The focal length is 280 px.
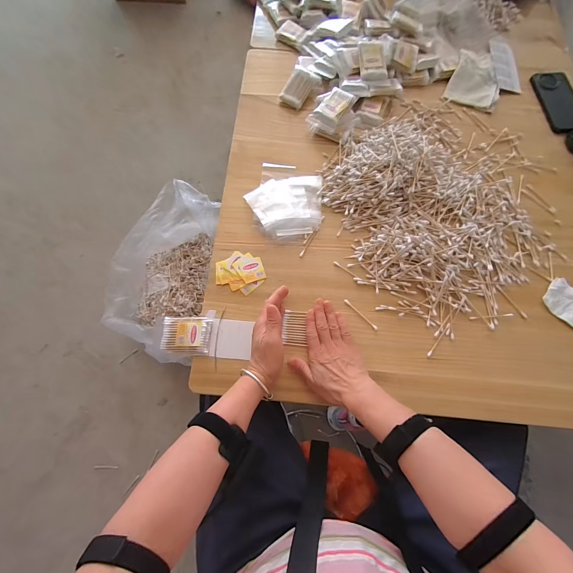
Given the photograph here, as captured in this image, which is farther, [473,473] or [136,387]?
[136,387]

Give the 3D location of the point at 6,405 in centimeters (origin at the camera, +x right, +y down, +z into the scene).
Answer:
(-109.0, 46.6, 107.7)

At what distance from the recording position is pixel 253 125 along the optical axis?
1.921ft

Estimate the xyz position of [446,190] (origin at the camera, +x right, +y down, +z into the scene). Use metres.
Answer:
(0.292, -0.174, 0.504)

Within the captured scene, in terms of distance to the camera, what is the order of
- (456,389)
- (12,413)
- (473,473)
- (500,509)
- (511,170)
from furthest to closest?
(12,413) > (511,170) > (456,389) > (473,473) > (500,509)

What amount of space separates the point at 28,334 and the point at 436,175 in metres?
1.530

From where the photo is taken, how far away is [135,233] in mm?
902

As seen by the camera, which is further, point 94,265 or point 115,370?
point 94,265

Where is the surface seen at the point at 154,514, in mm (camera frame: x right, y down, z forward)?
(-121, 211, 253)

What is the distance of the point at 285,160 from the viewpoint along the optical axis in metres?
0.572

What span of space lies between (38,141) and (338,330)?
1.602m

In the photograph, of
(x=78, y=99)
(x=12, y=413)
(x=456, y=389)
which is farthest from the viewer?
(x=78, y=99)

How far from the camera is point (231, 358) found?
45.6 cm

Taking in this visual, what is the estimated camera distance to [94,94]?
135.8 cm

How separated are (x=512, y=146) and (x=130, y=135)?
143.9cm

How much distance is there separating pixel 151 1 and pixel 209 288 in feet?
6.777

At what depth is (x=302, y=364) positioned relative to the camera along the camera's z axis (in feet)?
1.403

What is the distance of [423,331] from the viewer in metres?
0.452

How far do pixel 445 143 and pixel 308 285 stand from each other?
413 millimetres

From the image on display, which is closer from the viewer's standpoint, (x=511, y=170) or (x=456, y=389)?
(x=456, y=389)

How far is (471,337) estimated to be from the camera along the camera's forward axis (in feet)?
1.462

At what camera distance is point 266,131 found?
0.587 metres

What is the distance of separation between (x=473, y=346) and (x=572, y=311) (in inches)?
6.67
